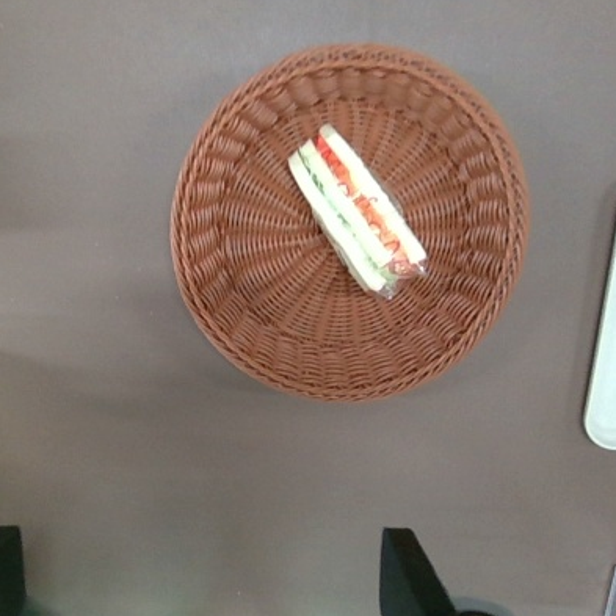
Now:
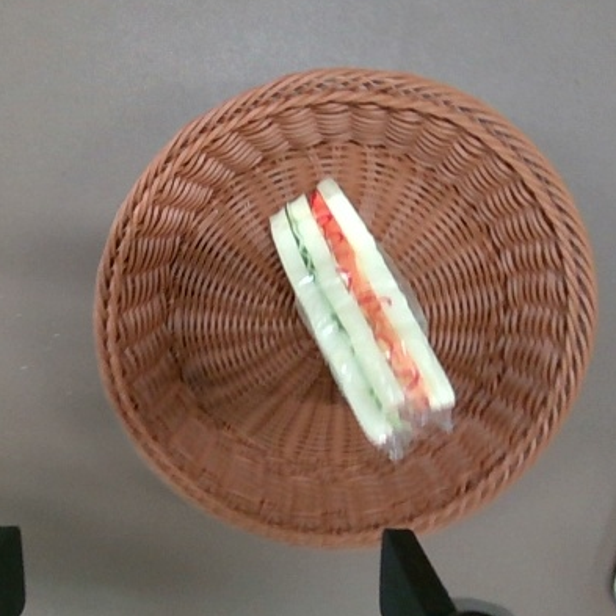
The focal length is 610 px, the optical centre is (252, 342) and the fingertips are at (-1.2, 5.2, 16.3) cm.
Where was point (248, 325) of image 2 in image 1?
[280, 242]
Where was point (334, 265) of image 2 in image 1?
[336, 182]
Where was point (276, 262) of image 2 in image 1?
[295, 191]
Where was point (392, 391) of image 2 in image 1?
[383, 256]
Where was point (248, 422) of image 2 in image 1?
[287, 317]
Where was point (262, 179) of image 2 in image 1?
[279, 133]
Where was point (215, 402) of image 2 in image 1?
[261, 304]
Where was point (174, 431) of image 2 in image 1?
[234, 326]
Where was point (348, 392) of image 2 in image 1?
[353, 262]
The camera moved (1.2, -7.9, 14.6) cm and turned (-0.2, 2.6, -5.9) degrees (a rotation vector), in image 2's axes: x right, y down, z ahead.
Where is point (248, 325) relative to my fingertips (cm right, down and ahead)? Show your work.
Match in image 1: (280, 242)
Lens distortion: small
Without the rotation = (280, 242) rotated by (0.2, -2.6, 5.9) degrees = (263, 242)
Disparity in y = 242 - 325 = -83 px
Pixels from centre = 242 - 342 = -100 px
Depth = (focal length · move down - pixels from centre · move ahead) / disparity = (610 · (-7.9) - (-100) · 14.6) / (-83) = (-4819 - (-1460)) / (-83) = -3359 / (-83) = 40.5 cm
Right of the camera = (x - centre x) · depth / focal length = (248 - 252) · 40.5 / 610 = -0.3 cm
Down from the camera = (y - centre y) · depth / focal length = (325 - 342) · 40.5 / 610 = -1.1 cm
Offset = (right, down, depth) - fingertips = (-0.3, -1.1, 40.5) - (-1.2, 5.2, 16.3) = (0.9, -6.3, 24.2) cm
Is that point where the fingertips would close? no
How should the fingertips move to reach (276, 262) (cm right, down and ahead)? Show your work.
Match in image 1: (295, 191)
Lens distortion: small
Without the rotation = (295, 191) rotated by (0.2, -2.6, 5.9) degrees = (283, 193)
Disparity in y = 193 - 262 = -69 px
Pixels from centre = 193 - 342 = -149 px
Depth = (focal length · move down - pixels from centre · move ahead) / disparity = (610 · (-7.9) - (-149) · 14.6) / (-69) = (-4819 - (-2175.4)) / (-69) = -2643.6 / (-69) = 38.3 cm
Right of the camera = (x - centre x) · depth / focal length = (276 - 252) · 38.3 / 610 = 1.5 cm
Down from the camera = (y - centre y) · depth / focal length = (262 - 342) · 38.3 / 610 = -5.0 cm
Offset = (right, down, depth) - fingertips = (1.5, -5.0, 38.3) - (-1.2, 5.2, 16.3) = (2.7, -10.2, 22.0) cm
Is that point where the fingertips would close? no
